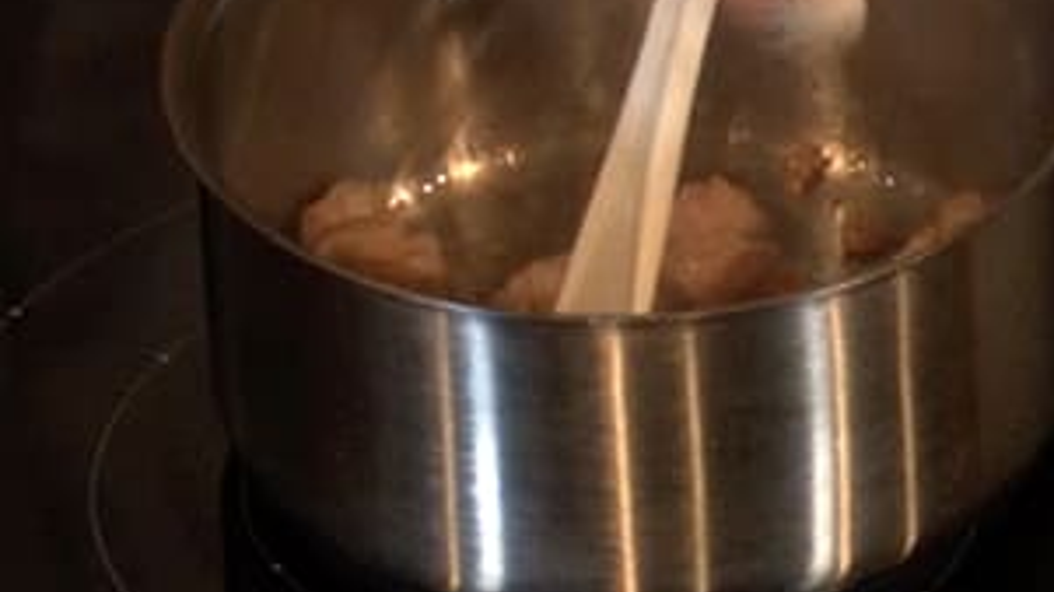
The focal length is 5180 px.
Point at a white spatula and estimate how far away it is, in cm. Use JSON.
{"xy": [646, 141], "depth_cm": 97.5}
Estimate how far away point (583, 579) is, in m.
0.91
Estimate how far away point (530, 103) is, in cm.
108.5
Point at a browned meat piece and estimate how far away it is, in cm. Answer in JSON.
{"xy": [386, 253], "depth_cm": 100.5}
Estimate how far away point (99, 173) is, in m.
1.07
